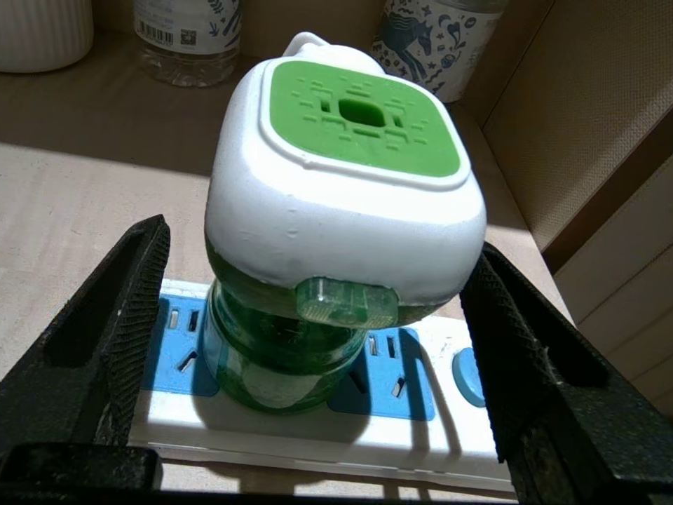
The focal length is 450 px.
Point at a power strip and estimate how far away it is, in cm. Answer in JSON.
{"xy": [400, 428], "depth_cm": 13.1}
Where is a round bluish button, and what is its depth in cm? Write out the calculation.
Pixel: (465, 374)
Opposite edges: (460, 351), (472, 404)
Apparent span = sqrt((472 - 460)**2 + (404 - 351)**2) = 54 px
True span ~ 1.7 cm
Depth = focal length * true span / apparent span = 450 * 1.7 / 54 = 14.2 cm
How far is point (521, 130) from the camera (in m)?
0.285
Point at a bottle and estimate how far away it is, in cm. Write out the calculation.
Pixel: (185, 29)
Opposite edges: (141, 43), (239, 43)
Apparent span = 239 - 141 = 98 px
True span ~ 6.0 cm
Depth = focal length * true span / apparent span = 450 * 6.0 / 98 = 27.6 cm
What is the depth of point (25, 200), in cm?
20.4
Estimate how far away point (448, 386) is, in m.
0.142
